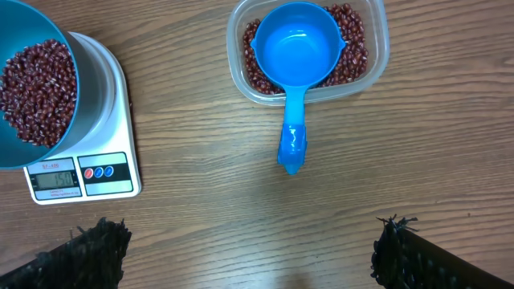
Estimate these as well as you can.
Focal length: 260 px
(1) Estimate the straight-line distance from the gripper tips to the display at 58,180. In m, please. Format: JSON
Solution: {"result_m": 0.365}
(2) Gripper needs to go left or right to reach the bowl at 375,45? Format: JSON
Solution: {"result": "right"}
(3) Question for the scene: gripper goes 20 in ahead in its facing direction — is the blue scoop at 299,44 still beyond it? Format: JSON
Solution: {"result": false}
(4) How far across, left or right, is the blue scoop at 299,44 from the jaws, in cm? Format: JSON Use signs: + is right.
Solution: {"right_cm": 4.9}
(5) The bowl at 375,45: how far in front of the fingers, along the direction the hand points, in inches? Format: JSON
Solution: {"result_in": 8.4}
